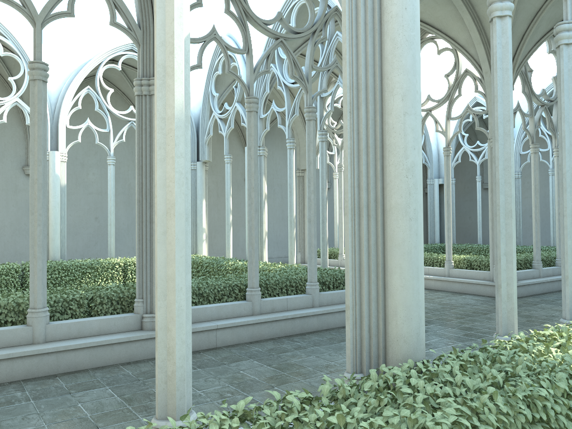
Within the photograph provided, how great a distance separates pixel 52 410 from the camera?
198 inches

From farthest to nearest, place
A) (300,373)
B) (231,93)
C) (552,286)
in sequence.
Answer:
(231,93) > (552,286) > (300,373)

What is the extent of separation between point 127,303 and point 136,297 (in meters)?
0.17

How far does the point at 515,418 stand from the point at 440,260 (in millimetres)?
12482

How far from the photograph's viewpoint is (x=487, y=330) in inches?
338

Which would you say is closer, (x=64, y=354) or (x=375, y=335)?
(x=375, y=335)

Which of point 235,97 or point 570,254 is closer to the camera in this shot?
point 570,254

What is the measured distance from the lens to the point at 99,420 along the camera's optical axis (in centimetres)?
478

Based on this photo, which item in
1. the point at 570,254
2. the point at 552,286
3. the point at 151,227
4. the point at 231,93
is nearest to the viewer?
the point at 570,254

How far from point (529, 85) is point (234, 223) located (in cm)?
1336

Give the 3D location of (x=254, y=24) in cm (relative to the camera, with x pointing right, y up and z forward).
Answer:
(-54, 333, 866)

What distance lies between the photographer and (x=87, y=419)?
15.8 feet

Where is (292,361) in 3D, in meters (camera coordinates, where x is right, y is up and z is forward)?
(0.10, -2.01, 6.77)

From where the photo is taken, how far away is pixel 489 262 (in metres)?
13.6

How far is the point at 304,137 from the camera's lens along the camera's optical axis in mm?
19222

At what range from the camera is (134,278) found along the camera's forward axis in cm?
1474

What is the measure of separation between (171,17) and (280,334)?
637 cm

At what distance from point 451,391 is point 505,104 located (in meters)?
3.00

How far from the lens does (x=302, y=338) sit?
8.13m

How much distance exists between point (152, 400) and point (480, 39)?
1146 centimetres

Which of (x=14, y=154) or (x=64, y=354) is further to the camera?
(x=14, y=154)

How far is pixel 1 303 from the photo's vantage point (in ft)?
21.6

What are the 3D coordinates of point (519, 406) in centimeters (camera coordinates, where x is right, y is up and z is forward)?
(128, -105, 271)
